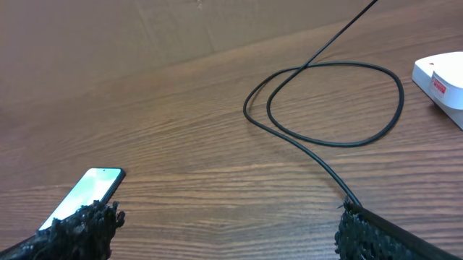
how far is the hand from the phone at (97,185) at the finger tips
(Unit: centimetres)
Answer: 29.8 centimetres
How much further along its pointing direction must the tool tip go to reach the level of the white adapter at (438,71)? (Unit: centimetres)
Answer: 16.1 centimetres
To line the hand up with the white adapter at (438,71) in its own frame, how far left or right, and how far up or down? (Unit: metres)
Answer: 0.204 metres right / 0.028 metres up
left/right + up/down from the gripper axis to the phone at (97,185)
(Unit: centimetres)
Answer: 18.6 centimetres left / 13.5 centimetres down
